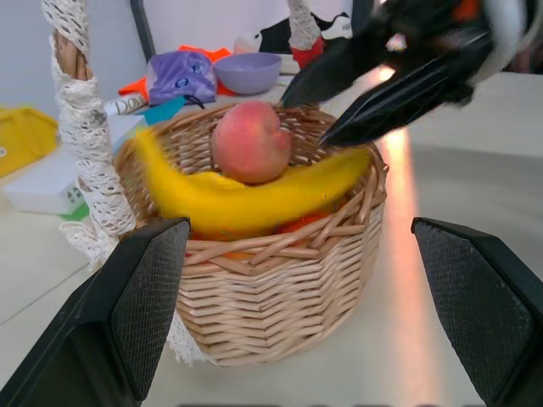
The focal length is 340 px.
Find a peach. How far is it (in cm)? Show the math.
Location: (249, 142)
Endpoints: (217, 166), (280, 125)
Size in the image = √((280 - 217)² + (166 - 125)²) = 75 px
True size ≈ 6.3 cm
Distance from the camera = focal length · true size / size in the image = 340 · 6.3 / 75 = 28.6 cm
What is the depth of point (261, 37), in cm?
74.6
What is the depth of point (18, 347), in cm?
24.6
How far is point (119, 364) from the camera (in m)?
0.061
